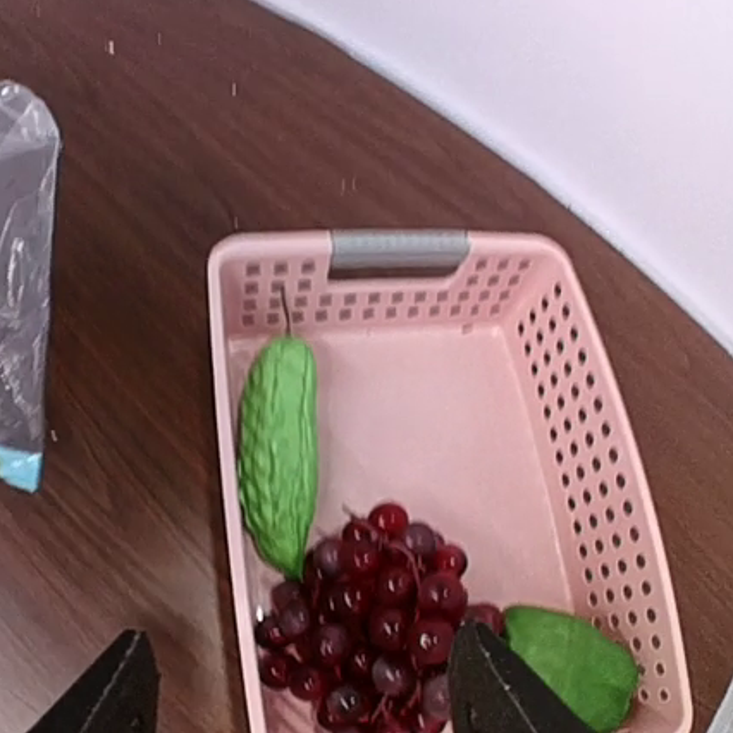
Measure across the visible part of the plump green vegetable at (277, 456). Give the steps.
Physical span: about 12.2 cm
Edges: (277, 338), (277, 568)
Span in pixels = 568 - 338 = 230 px
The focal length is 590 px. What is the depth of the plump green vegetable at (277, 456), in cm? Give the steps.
Depth = focal length * physical span / span in pixels = 590 * 12.2 / 230 = 31.3 cm
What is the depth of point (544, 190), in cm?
46.8
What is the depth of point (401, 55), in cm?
52.0
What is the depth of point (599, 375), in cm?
28.9
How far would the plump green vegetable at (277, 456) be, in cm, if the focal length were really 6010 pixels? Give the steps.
Depth = focal length * physical span / span in pixels = 6010 * 12.2 / 230 = 318.8 cm
